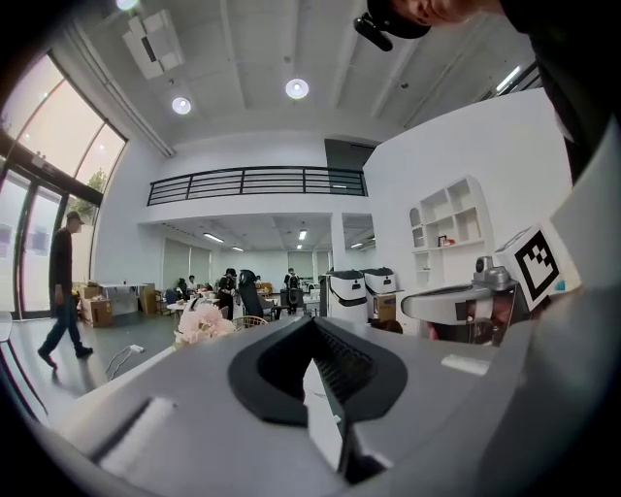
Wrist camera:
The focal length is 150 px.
Q: Camera-to-spot at [410, 272] range? Use m. Format: JSON
A: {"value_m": 2.10}
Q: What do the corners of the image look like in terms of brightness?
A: Dark and heavily vignetted
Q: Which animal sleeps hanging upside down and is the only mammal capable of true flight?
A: A bat
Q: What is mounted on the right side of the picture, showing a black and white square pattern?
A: It is a white panel with a printed square marker, similar to a QR-style tag.
Q: What's the camera-distance offset of the spot at [256, 175] beyond the blooms at pixel [202, 322]? Use m. Format: JSON
A: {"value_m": 3.14}
Q: Tell which is farther away: the spot at [241, 162] or the spot at [400, 182]. Format: JSON
A: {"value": "spot at [241, 162]"}
Q: The spot at [280, 182] and the spot at [362, 263]: which is further from the camera? Format: JSON
A: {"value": "spot at [362, 263]"}
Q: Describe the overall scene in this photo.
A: A wide-angle view shows a tall, bright indoor workspace with white walls and a balcony with a black railing. Several people are in the room, some of them far off near desks and equipment. A dark gripper fills the foreground.
